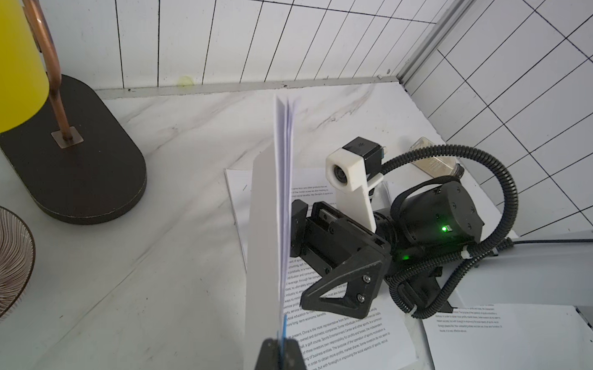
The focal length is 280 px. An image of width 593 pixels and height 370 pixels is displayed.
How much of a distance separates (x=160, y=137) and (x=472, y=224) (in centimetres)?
40.1

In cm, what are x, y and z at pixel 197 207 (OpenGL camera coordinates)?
(-13.2, -2.9, -36.6)

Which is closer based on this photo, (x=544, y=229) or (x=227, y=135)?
(x=227, y=135)

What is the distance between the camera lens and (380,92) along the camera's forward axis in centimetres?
73.1

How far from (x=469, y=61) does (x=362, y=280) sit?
2.249 feet

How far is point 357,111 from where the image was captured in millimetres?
642

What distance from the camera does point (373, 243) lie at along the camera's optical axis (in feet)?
0.89

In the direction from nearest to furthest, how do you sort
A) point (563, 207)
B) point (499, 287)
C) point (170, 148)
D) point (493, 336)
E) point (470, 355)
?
point (499, 287) < point (170, 148) < point (470, 355) < point (493, 336) < point (563, 207)

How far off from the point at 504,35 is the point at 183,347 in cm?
82.7

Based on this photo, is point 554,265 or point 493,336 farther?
point 493,336

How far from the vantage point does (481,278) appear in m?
0.32

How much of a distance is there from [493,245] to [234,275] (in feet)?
0.89

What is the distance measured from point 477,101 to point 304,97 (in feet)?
1.44

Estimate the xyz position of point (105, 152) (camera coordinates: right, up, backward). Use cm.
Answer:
(-23.5, 3.8, -33.0)

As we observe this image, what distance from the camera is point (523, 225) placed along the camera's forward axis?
694 mm

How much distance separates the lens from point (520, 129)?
0.67 meters

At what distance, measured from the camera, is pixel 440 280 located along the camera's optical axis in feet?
1.12

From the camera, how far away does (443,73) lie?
2.541ft

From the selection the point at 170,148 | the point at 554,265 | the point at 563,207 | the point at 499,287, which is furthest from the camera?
the point at 563,207

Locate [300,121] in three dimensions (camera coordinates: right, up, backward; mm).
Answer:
(7, 112, -543)

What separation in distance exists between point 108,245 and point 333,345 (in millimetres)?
287

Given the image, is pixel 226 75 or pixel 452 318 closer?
pixel 452 318

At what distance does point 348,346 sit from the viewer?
357 mm
